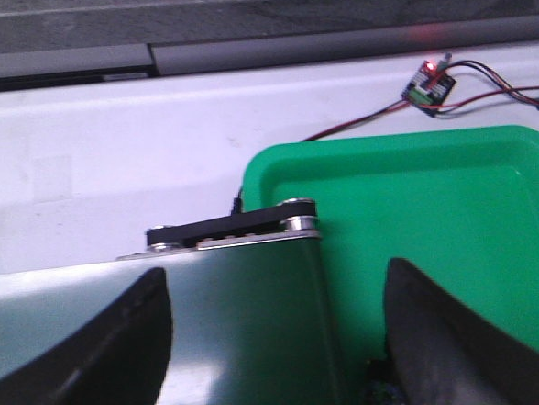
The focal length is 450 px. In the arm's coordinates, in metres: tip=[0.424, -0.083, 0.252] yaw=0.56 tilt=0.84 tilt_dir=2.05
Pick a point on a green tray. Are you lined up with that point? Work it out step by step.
Green tray: pixel (470, 203)
Going straight down, the gripper lands at: (263, 360)
Error right in the picture: about 0.172 m
Error up in the picture: about 0.122 m
Picture right, in the arm's axes = (cos(yaw), sin(yaw)) = (cos(0.56), sin(0.56)) = (0.847, 0.531)
Picture up, in the arm's axes = (-sin(yaw), cos(yaw)) = (-0.531, 0.847)
Move = error right * picture right + error up * picture up = 0.172 * (0.847, 0.531) + 0.122 * (-0.531, 0.847) = (0.081, 0.195) m
Target = tip + move = (0.424, -0.083) + (0.081, 0.195) = (0.505, 0.112) m
Length of the move = sqrt(0.081^2 + 0.195^2) = 0.211 m
Lined up (within 0.02 m)? 0.211 >= 0.02, so no
